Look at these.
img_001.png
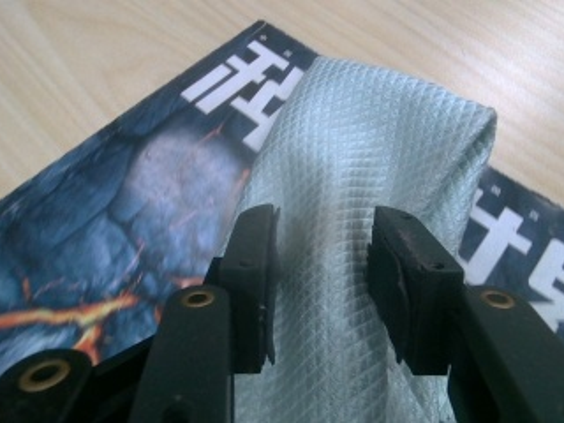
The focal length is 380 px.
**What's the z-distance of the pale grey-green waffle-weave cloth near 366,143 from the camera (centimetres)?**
10.6 centimeters

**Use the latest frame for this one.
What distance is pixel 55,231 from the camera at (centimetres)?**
11.6 centimeters

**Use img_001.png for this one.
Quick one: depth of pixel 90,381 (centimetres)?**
5.5 centimeters

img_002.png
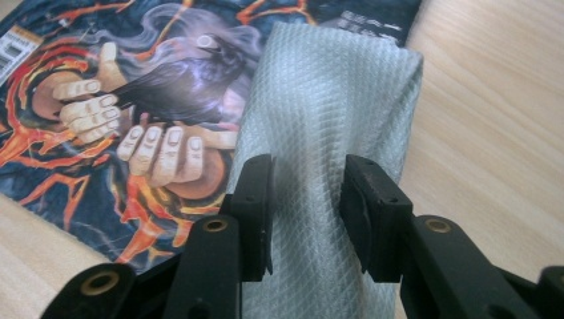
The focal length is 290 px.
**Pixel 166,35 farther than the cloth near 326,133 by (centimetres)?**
4.8 centimeters

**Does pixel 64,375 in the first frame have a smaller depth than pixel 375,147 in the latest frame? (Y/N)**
Y

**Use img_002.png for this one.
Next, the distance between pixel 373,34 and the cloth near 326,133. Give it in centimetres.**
8.1 centimeters

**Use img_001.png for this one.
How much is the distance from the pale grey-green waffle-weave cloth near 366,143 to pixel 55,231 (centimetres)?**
9.6 centimeters

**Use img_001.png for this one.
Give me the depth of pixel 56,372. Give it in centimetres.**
5.5 centimeters

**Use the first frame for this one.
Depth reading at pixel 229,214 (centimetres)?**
11.9 centimeters

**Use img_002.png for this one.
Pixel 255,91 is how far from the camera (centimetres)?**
10.7 centimeters

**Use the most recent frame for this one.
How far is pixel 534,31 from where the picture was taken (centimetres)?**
15.8 centimeters

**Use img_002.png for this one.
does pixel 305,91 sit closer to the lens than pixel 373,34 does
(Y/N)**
Y

